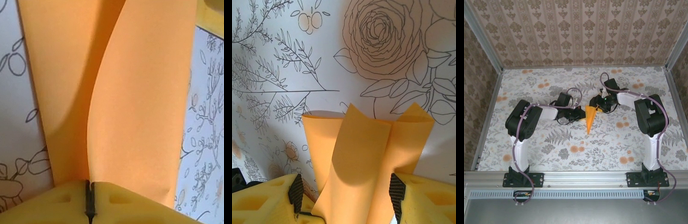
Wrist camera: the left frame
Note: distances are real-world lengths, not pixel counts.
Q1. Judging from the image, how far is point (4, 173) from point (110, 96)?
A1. 3.5 cm.

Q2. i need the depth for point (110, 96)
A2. 9.4 cm.

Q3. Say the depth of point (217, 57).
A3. 20.3 cm.

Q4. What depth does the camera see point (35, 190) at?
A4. 8.6 cm.

